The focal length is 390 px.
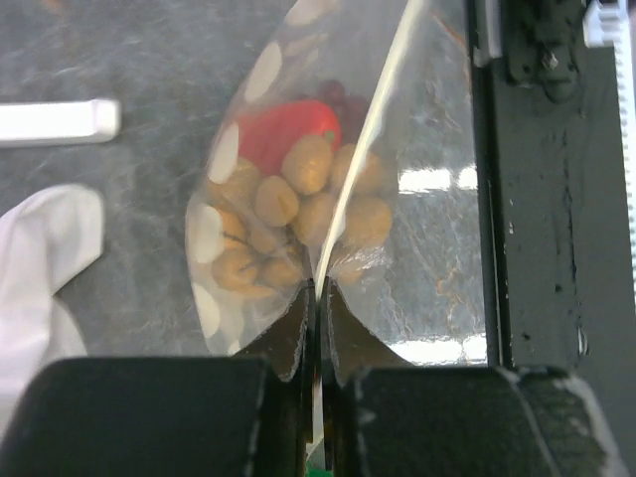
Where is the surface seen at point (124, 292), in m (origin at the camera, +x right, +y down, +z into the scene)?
(-0.171, 0.045, 0.333)

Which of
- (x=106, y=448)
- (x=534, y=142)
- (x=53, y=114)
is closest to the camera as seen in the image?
(x=106, y=448)

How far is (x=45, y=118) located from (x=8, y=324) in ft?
0.542

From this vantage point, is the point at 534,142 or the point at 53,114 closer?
the point at 53,114

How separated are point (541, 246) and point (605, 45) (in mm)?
193

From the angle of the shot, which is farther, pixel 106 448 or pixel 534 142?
pixel 534 142

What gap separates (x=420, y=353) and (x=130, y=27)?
0.383 meters

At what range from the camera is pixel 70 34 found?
33.9 centimetres

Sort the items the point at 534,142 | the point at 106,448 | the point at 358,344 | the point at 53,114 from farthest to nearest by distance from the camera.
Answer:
the point at 534,142 > the point at 53,114 > the point at 358,344 > the point at 106,448

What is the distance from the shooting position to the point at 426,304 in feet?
1.113

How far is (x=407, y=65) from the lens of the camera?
13.62 inches

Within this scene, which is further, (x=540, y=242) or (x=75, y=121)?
(x=540, y=242)

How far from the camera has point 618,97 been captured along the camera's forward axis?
0.347m

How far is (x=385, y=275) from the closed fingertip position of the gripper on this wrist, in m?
0.198

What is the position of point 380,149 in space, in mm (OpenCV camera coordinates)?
(50, -80, 343)

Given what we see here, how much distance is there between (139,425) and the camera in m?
0.031

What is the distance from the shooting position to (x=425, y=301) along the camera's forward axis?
33.9 centimetres

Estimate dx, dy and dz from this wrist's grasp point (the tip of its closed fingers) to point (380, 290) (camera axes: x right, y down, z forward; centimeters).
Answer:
(5.1, 2.5, 18.9)

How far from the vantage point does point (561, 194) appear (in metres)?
0.343

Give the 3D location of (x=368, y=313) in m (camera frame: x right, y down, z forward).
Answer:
(0.038, 0.064, 0.338)

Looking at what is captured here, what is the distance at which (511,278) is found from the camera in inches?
13.46

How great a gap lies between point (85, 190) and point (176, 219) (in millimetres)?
78

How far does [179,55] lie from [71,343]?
263mm

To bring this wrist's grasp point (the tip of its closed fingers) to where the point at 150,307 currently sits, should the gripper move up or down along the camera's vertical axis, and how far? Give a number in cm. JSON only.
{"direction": "down", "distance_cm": 4.0}

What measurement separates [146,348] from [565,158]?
404 millimetres

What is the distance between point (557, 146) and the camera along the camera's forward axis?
0.344 m

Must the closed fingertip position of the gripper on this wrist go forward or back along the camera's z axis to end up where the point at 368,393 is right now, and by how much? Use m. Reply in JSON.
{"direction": "back", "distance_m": 0.115}
